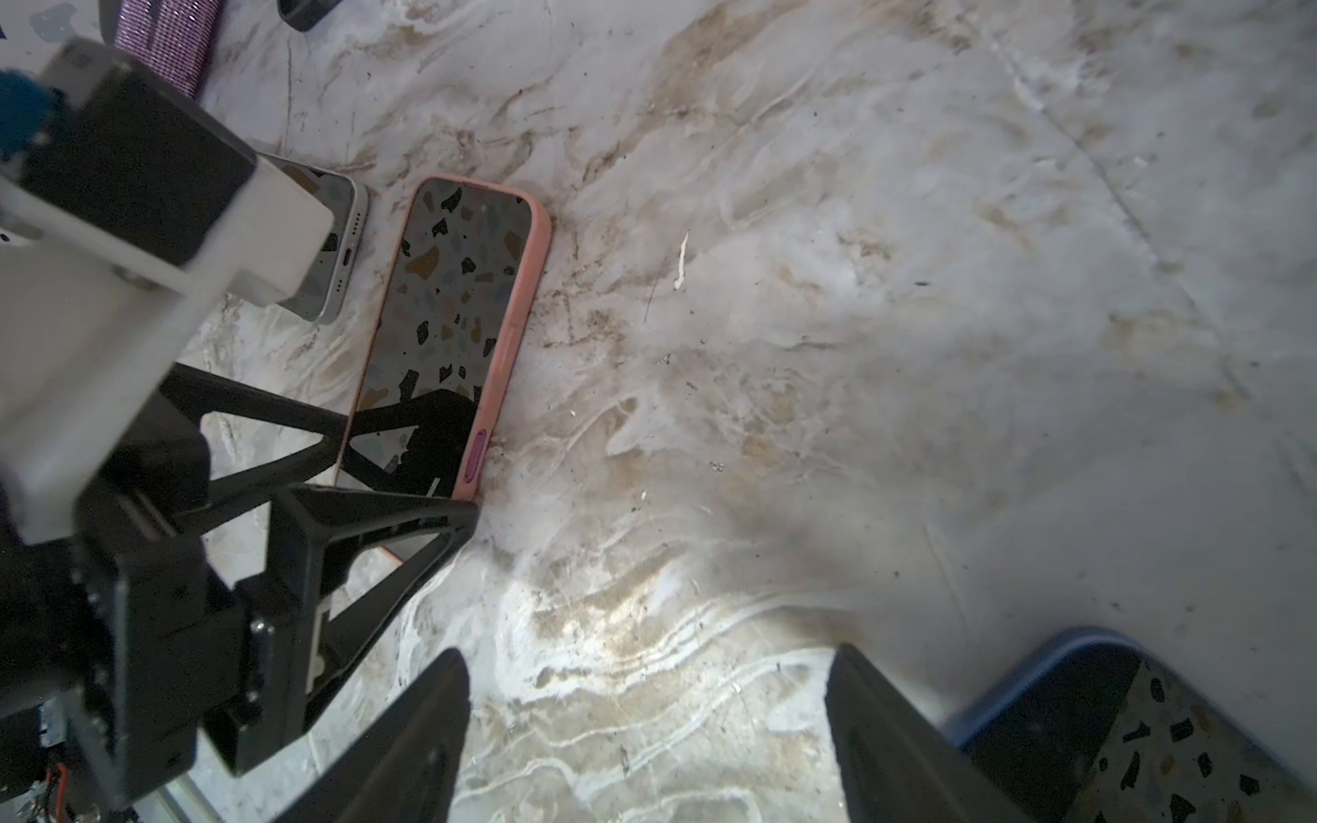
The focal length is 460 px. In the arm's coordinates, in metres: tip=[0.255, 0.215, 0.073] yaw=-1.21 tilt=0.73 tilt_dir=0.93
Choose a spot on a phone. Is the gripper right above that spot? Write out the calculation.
Phone: pixel (473, 247)
Where the gripper would land: (723, 602)
Offset right in the picture ≈ -0.098 m
Offset up in the picture ≈ 0.123 m
Picture right, in the arm's axes = (cos(yaw), sin(yaw)) = (cos(-1.21), sin(-1.21)) = (0.353, -0.936)
Picture up, in the arm's axes = (-sin(yaw), cos(yaw)) = (0.936, 0.353)
Move = offset right × picture right + offset up × picture up = -0.098 × (0.353, -0.936) + 0.123 × (0.936, 0.353) = (0.081, 0.135) m
New position = tip + move = (0.255, 0.215) + (0.081, 0.135) = (0.336, 0.350) m
Distance to move = √(0.081² + 0.135²) = 0.157 m
Lined up (within 0.02 m)? 0.157 ≥ 0.02, so no
